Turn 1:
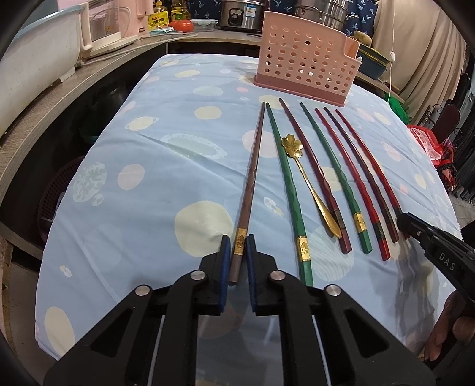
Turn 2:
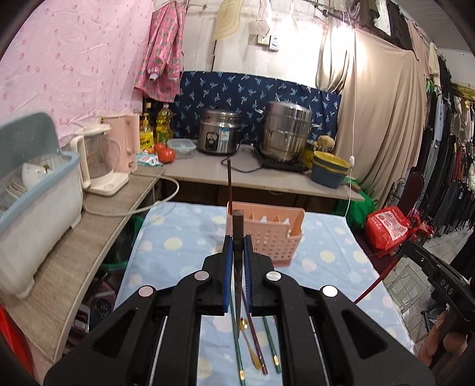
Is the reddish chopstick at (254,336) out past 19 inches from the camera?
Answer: no
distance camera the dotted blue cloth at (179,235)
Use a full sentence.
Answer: The camera sees the dotted blue cloth at (179,235) at a depth of 19.8 inches.
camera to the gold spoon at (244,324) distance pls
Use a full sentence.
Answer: The distance from the camera to the gold spoon at (244,324) comes out to 11.5 inches.
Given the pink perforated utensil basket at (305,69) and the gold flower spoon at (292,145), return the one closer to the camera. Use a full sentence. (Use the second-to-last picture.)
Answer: Between the pink perforated utensil basket at (305,69) and the gold flower spoon at (292,145), the one more in the foreground is the gold flower spoon.
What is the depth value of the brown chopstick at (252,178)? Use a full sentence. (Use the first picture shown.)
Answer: The brown chopstick at (252,178) has a depth from the camera of 6.4 inches.
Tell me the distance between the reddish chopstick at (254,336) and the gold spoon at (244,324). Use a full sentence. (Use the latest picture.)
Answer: Between the reddish chopstick at (254,336) and the gold spoon at (244,324), the distance is 1.3 inches.
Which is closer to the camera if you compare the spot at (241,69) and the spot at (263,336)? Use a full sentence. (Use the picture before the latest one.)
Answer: Between the spot at (241,69) and the spot at (263,336), the lens is nearest to the spot at (263,336).
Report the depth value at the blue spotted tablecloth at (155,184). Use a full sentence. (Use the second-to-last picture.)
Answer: The blue spotted tablecloth at (155,184) lies at roughly 5.9 inches from the camera.
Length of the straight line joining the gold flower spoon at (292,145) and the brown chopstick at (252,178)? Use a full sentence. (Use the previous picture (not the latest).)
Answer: Between the gold flower spoon at (292,145) and the brown chopstick at (252,178), the distance is 2.5 inches.
